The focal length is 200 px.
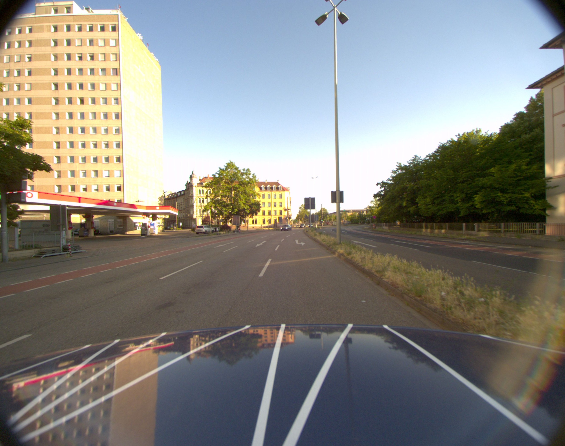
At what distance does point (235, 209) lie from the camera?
4731 cm

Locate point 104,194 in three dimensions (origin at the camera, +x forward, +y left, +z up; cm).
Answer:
(3797, 3423, 596)

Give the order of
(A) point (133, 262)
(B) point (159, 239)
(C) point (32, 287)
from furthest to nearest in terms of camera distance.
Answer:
(B) point (159, 239) → (A) point (133, 262) → (C) point (32, 287)

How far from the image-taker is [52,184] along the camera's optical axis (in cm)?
3766

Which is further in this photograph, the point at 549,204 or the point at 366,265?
the point at 549,204

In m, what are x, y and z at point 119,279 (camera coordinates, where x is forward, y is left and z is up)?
(6.82, 5.66, -1.85)

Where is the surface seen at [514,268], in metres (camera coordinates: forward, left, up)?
(6.75, -7.84, -1.46)

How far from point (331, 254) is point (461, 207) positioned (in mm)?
18382

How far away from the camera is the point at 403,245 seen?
13445 millimetres

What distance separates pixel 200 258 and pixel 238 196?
42581 mm

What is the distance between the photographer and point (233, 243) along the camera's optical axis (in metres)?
18.6

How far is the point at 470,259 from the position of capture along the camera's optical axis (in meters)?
8.47

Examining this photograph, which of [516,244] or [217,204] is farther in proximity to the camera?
[217,204]

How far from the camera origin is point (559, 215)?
15578mm

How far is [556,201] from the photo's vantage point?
15.7m

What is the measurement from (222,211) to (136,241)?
23.9 m

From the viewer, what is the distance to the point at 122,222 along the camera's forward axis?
38.2 metres

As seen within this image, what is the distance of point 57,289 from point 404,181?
3364 cm

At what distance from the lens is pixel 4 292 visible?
5755 millimetres

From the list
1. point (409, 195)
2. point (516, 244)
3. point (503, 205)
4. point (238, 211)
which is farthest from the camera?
point (238, 211)

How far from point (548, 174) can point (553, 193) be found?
1603 mm

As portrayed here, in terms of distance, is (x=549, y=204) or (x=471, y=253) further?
(x=549, y=204)

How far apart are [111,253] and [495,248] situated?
2436 centimetres
